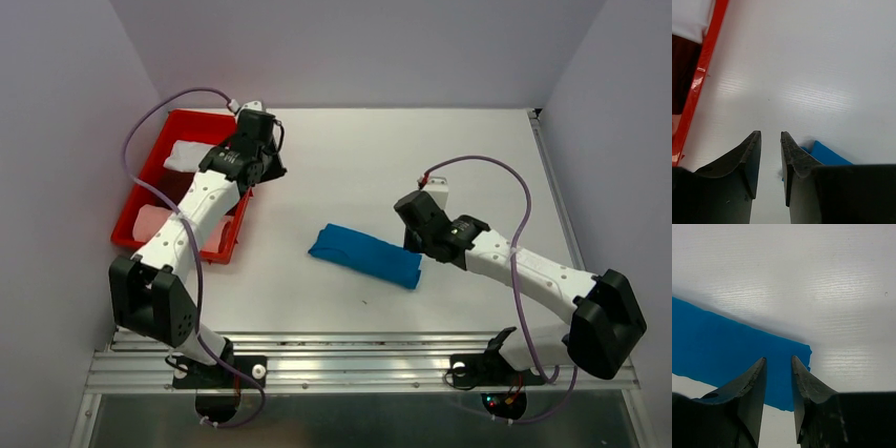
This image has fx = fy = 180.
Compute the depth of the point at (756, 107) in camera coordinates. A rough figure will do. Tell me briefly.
The scene depth at the point at (756, 107) is 34 cm.
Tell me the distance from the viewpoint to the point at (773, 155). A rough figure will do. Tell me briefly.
The point at (773, 155) sits 35 cm from the camera.
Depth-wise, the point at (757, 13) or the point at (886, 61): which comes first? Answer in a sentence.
Between the point at (757, 13) and the point at (886, 61), the one closer to the camera is the point at (757, 13).
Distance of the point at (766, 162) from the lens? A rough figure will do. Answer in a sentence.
In this image, the depth of the point at (766, 162) is roughly 35 cm.
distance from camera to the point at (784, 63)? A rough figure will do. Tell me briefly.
The point at (784, 63) sits 34 cm from the camera.
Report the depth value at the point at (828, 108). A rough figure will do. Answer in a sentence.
In this image, the depth of the point at (828, 108) is roughly 37 cm.
